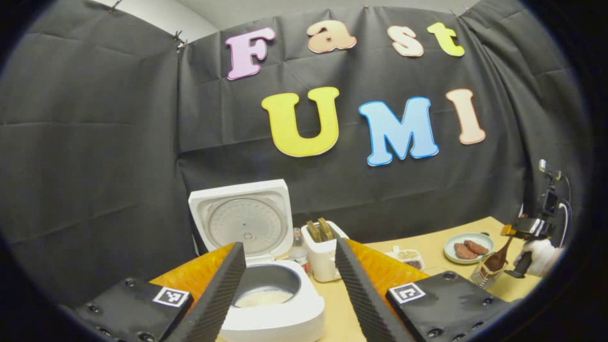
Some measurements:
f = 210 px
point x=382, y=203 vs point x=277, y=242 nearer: Point x=277, y=242.
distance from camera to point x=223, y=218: 487 mm.
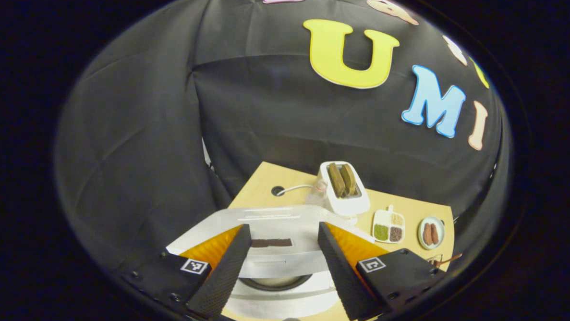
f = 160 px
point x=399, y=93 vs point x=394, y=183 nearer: Point x=399, y=93.
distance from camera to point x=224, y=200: 1075 mm.
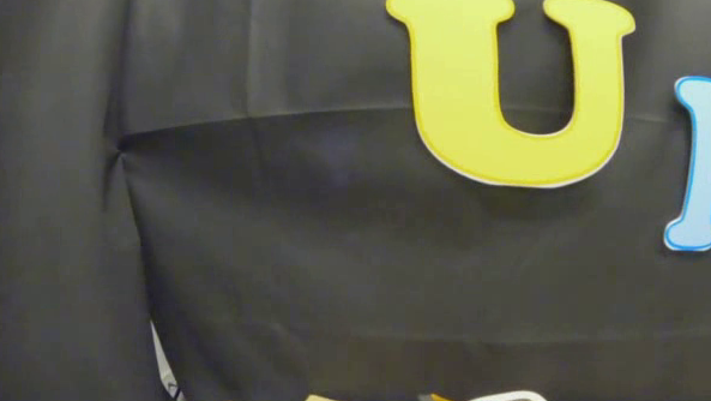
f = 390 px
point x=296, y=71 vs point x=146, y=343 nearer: Point x=296, y=71.
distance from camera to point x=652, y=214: 459 mm.
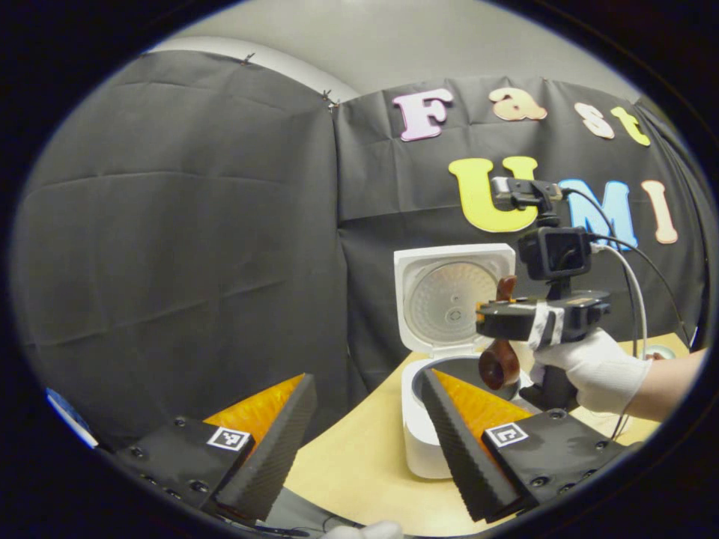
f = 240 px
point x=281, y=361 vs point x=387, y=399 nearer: Point x=387, y=399.
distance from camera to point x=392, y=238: 999 mm.
